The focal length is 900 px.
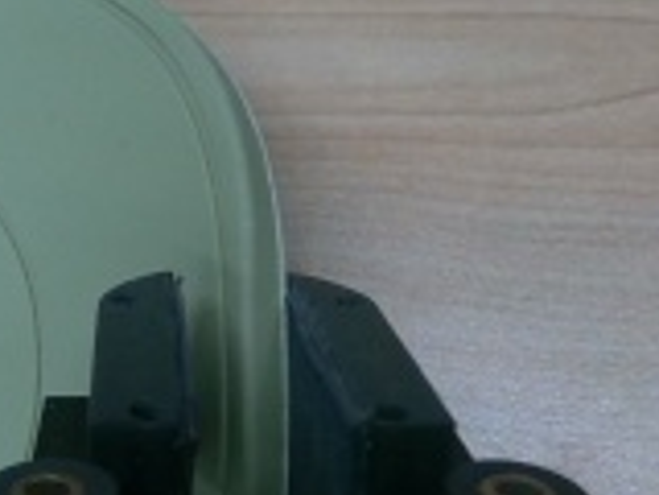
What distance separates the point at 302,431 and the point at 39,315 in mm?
41

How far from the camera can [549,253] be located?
0.133 meters

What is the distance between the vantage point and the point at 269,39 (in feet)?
0.485

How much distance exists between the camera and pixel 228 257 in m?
0.104

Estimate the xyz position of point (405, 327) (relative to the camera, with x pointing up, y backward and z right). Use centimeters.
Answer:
(-1.1, -13.0, 1.0)

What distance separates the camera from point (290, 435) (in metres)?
0.092

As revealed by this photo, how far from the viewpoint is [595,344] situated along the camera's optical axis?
128 millimetres

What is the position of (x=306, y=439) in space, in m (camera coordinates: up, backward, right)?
(-0.018, -0.087, -0.002)

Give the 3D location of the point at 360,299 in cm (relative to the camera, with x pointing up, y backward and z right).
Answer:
(-0.5, -9.7, 0.3)

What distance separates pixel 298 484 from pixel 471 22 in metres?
0.085

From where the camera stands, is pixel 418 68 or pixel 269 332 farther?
pixel 418 68

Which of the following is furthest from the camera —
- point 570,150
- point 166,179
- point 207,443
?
point 570,150

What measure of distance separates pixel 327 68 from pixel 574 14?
37mm

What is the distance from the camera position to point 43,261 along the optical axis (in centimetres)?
11.3

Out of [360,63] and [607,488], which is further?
[360,63]

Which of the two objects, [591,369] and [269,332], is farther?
[591,369]

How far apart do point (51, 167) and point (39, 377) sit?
0.033m

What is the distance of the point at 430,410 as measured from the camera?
77 mm

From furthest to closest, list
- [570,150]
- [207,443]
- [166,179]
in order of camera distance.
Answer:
1. [570,150]
2. [166,179]
3. [207,443]

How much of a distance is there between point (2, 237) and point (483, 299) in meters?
0.067

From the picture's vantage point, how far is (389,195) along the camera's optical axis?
0.450 ft

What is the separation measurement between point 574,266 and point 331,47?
5.0 cm

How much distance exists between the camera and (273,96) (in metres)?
0.144
